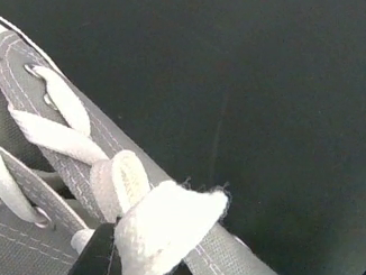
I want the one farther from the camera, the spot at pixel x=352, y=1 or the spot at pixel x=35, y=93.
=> spot at pixel x=352, y=1
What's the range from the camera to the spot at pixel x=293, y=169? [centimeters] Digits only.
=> 22.3
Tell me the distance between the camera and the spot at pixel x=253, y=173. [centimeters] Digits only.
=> 21.5
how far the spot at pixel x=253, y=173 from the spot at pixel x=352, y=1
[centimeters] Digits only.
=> 15.1
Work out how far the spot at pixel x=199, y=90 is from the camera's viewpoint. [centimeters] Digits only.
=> 22.7
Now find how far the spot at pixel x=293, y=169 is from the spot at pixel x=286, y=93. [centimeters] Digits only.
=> 4.4
